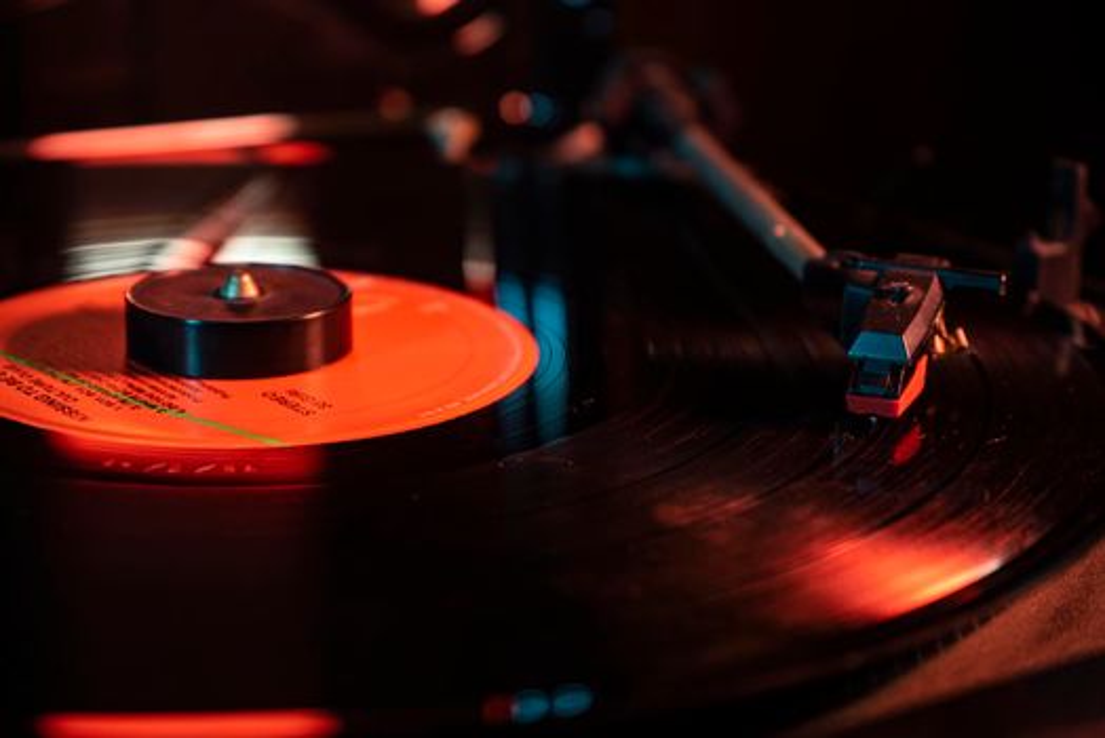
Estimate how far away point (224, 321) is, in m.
0.467
